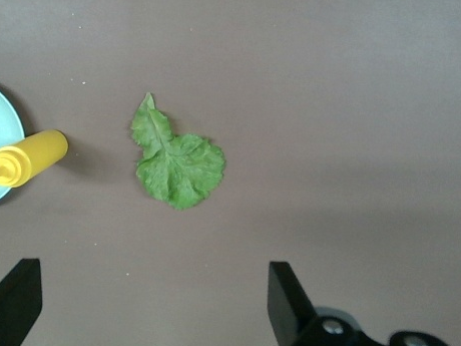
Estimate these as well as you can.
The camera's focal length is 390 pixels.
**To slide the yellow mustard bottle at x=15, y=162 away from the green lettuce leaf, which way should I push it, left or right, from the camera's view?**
left

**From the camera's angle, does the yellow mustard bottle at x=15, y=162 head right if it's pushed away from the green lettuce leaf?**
no

